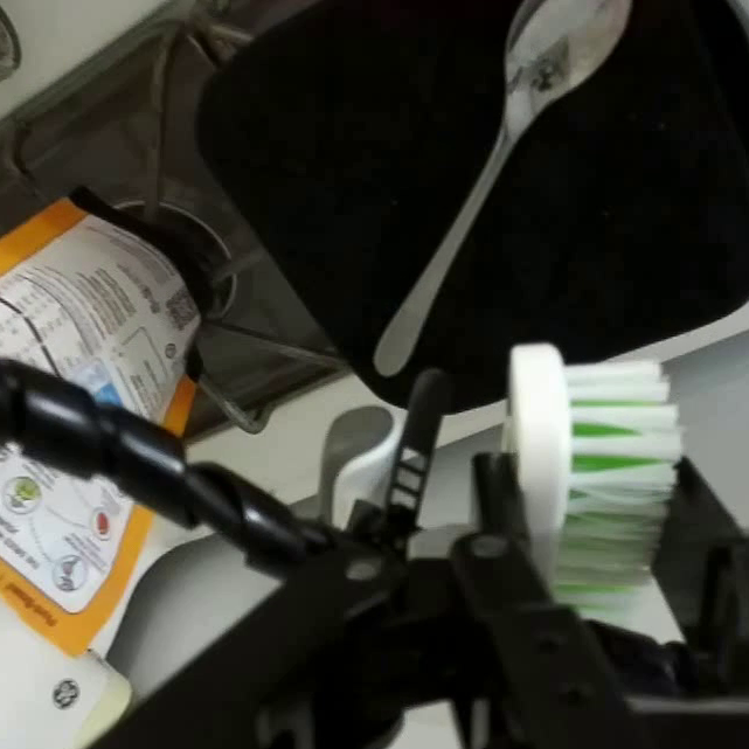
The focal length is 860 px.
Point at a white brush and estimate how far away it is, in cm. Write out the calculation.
Pixel: (591, 416)
Edges: (519, 478), (672, 489)
Span in pixels = √((672 − 519)² + (489 − 478)²) = 153 px
Physical span ≈ 2.8 cm
Distance = focal length × physical span ÷ span in pixels = 860 × 2.8 ÷ 153 = 15.7 cm
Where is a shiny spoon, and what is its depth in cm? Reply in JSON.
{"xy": [540, 54], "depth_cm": 28.6}
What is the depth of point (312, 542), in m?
0.146
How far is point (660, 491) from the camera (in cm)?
15.6
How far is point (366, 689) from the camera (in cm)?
11.8
